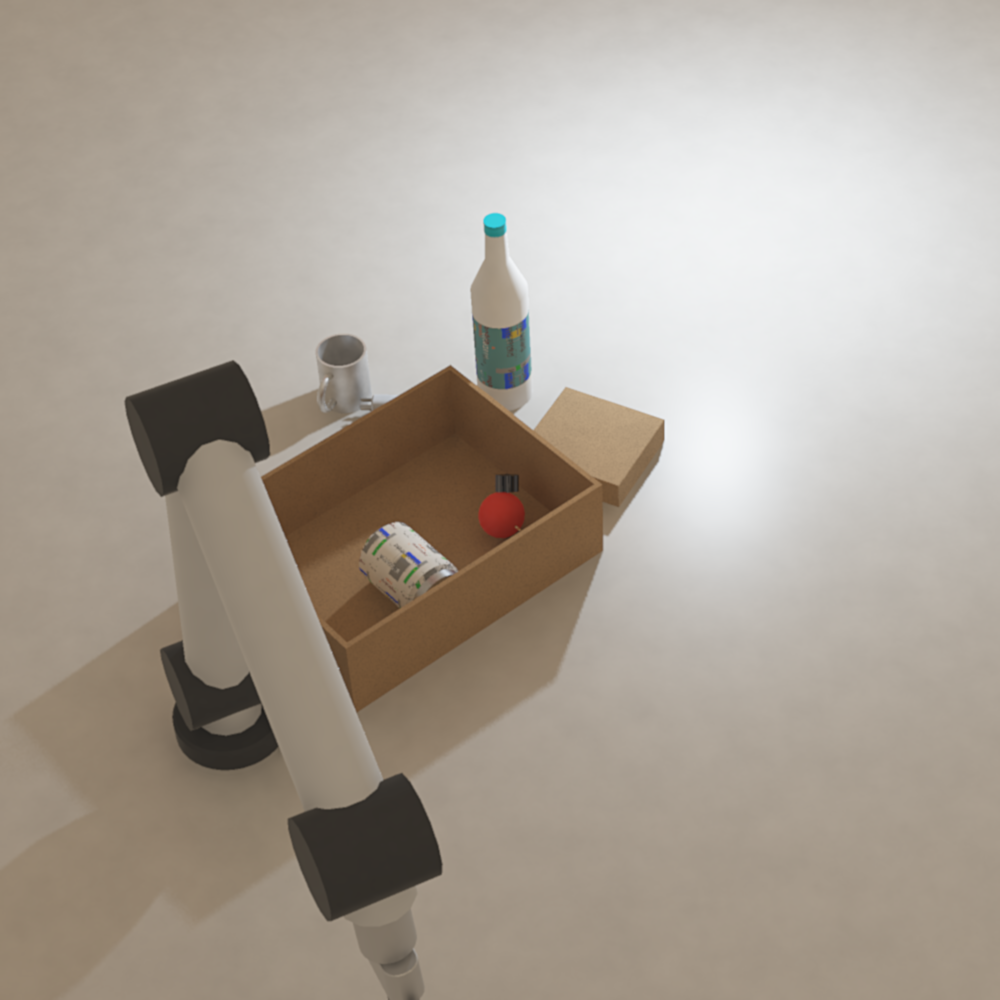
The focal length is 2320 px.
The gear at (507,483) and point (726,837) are 1.9 ft apart.
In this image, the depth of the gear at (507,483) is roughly 9.7 ft.
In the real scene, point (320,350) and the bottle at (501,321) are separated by 0.9 ft, point to point.
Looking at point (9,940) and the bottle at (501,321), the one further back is the bottle at (501,321).
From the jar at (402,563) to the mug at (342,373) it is 1.2 ft.
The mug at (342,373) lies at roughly 10.2 ft from the camera.
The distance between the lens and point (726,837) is 8.7 ft.
